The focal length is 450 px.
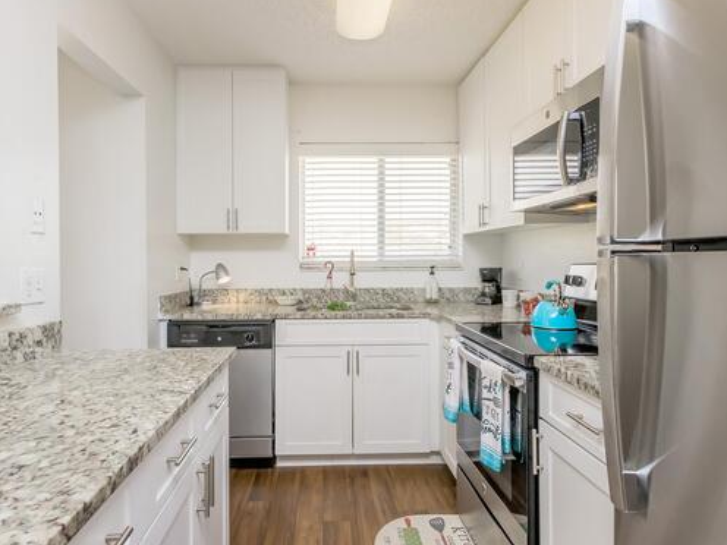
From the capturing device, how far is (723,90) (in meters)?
0.55

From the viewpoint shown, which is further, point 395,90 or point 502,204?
point 395,90

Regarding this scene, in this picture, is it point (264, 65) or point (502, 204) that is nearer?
point (502, 204)

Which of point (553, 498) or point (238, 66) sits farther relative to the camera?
point (238, 66)

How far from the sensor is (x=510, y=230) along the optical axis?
3089mm

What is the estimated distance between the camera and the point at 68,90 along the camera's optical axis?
2.48m

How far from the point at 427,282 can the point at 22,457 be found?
109 inches

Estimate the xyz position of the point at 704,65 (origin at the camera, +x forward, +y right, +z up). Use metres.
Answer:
(0.57, 0.43, 0.27)

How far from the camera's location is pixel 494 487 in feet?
5.58

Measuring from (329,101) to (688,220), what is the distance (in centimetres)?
299

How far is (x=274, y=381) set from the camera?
8.76ft

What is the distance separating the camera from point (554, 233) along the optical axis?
257 centimetres

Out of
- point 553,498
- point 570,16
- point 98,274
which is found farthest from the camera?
point 98,274

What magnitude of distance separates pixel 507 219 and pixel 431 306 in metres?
0.89

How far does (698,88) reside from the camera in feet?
1.92

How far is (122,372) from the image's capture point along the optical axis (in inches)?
47.7

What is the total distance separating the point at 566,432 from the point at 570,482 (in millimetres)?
128

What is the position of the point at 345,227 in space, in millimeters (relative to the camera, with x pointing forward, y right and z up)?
(3342, -138, 336)

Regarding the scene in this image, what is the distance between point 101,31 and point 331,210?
1.76 meters

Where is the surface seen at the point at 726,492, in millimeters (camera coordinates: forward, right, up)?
(556, 443, -269)

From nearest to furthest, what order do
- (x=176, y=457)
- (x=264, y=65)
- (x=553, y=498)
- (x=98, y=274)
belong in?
(x=176, y=457) → (x=553, y=498) → (x=98, y=274) → (x=264, y=65)

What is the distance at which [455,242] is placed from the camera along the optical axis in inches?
132

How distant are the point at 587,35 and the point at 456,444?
188cm
